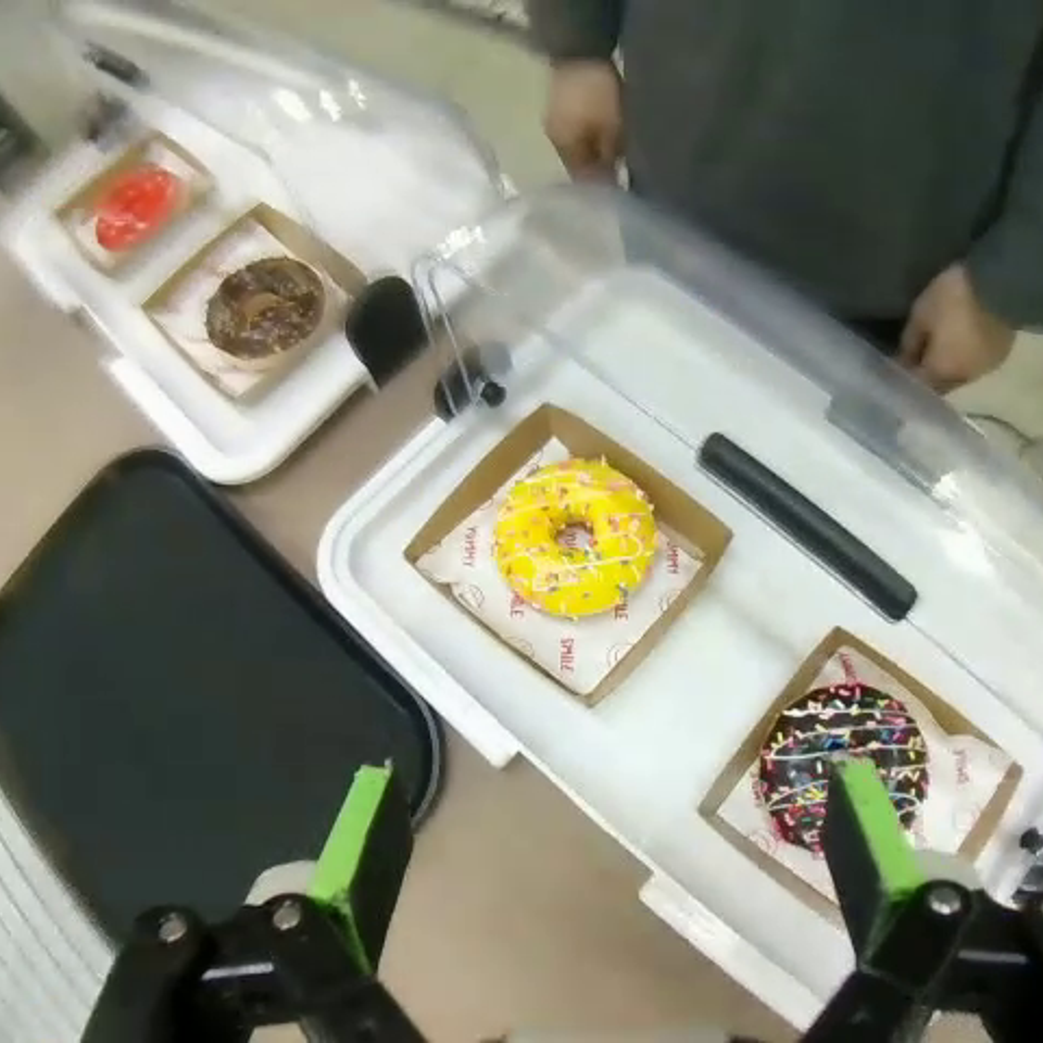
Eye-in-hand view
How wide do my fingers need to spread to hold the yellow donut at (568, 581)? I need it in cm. 8.9 cm
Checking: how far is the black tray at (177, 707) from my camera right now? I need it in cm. 44.6 cm
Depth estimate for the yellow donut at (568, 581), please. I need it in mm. 420 mm
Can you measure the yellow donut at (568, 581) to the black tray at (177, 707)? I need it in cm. 26.7 cm
